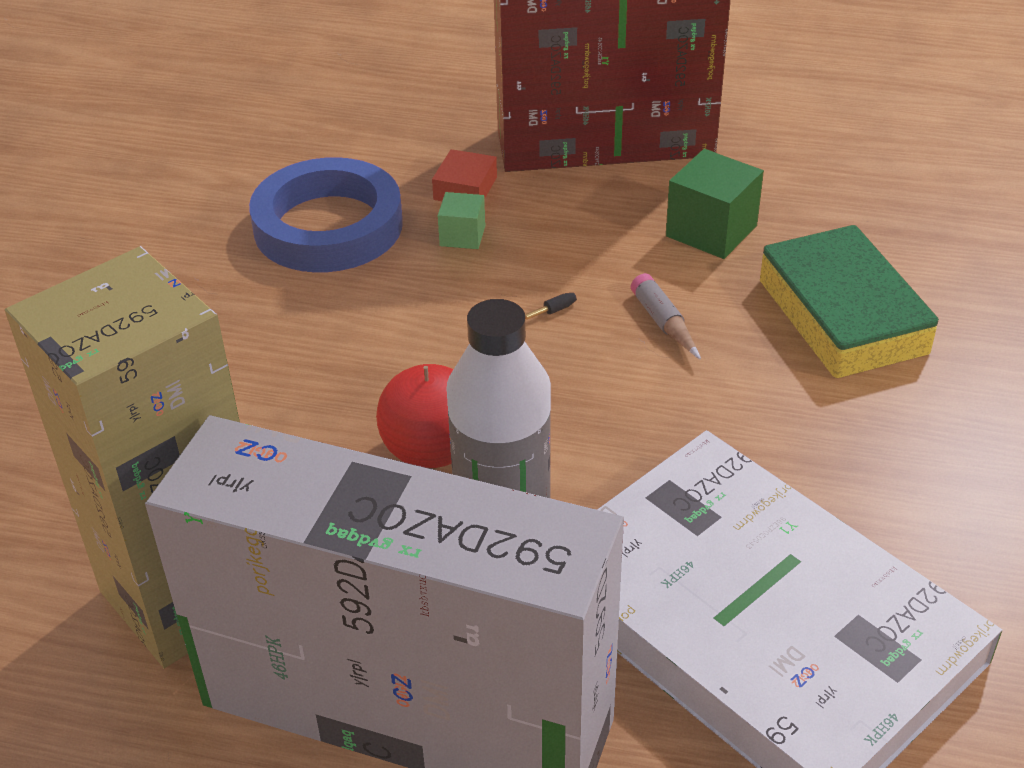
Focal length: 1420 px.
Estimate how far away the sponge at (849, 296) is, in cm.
99.3
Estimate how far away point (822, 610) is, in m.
0.742
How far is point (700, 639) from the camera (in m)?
0.730
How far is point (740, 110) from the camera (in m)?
1.153
